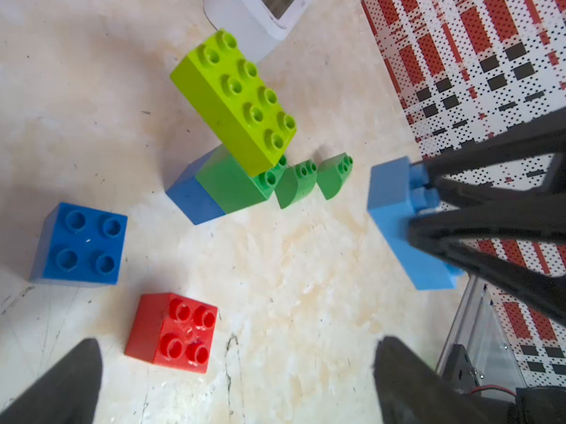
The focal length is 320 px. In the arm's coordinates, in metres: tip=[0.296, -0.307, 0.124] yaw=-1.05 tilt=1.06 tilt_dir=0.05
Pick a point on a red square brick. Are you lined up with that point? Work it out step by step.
Red square brick: at (173, 333)
Spot straight below the gripper: (110, 344)
Error right in the picture ≈ 0.018 m
Error up in the picture ≈ 0.005 m
Picture right, in the arm's axes = (cos(yaw), sin(yaw)) = (cos(-1.05), sin(-1.05)) = (0.498, -0.867)
Picture up, in the arm's axes = (-sin(yaw), cos(yaw)) = (0.867, 0.498)
Move = error right · picture right + error up · picture up = 0.018 · (0.498, -0.867) + 0.005 · (0.867, 0.498) = (0.013, -0.013) m
New position = tip + move = (0.296, -0.307) + (0.013, -0.013) = (0.309, -0.320) m
Distance to move = √(0.013² + (-0.013)²) = 0.018 m
Lined up (within 0.02 m)? 0.018 < 0.02, so yes
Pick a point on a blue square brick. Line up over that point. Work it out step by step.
Blue square brick: at (79, 244)
Spot straight below the gripper: (110, 344)
Error right in the picture ≈ -0.034 m
Error up in the picture ≈ 0.039 m
Picture right, in the arm's axes = (cos(yaw), sin(yaw)) = (cos(-1.05), sin(-1.05)) = (0.498, -0.867)
Picture up, in the arm's axes = (-sin(yaw), cos(yaw)) = (0.867, 0.498)
Move = error right · picture right + error up · picture up = -0.034 · (0.498, -0.867) + 0.039 · (0.867, 0.498) = (0.017, 0.049) m
New position = tip + move = (0.296, -0.307) + (0.017, 0.049) = (0.313, -0.258) m
Distance to move = √(0.017² + 0.049²) = 0.052 m
Lined up to begin with (within 0.02 m)? 0.052 ≥ 0.02, so no
